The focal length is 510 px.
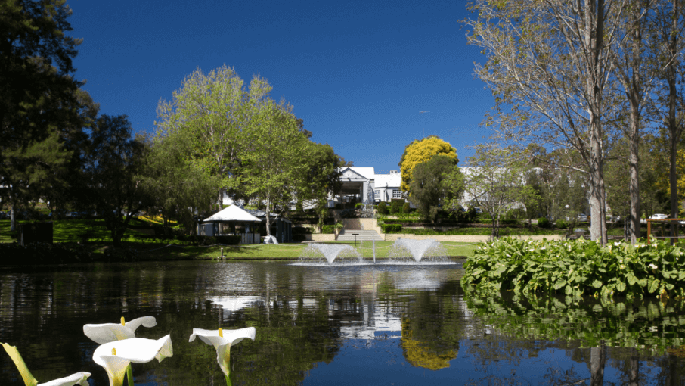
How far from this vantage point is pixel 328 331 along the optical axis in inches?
272

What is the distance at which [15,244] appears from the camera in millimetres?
25169

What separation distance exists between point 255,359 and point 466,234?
38.1m

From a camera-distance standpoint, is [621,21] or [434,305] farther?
[621,21]

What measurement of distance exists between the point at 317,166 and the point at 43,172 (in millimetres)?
31867

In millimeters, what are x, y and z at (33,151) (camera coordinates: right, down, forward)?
(-14886, -1981, 24406)

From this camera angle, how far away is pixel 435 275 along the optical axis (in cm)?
1646

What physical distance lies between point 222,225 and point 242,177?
241 inches

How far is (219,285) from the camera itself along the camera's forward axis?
13.7m

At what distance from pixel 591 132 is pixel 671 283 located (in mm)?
5791

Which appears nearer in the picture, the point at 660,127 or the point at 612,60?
the point at 612,60

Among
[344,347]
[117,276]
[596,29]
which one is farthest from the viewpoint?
[117,276]

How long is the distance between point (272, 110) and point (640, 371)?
125 ft

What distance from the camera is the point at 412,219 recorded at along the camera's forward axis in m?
51.1

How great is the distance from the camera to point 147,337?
6.22 meters

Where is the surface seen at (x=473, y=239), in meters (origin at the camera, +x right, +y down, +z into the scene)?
(10.32, 3.67, 40.25)

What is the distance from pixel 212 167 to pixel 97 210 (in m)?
12.5

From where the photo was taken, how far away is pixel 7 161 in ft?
80.9

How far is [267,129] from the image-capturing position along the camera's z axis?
38.1 meters

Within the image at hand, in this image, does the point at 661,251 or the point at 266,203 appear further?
the point at 266,203

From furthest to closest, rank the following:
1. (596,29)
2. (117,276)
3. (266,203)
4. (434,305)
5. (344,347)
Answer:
(266,203) → (117,276) → (596,29) → (434,305) → (344,347)

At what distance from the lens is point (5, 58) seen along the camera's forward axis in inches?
1021

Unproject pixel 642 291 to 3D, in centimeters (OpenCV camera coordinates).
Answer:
(556, 183, 950)
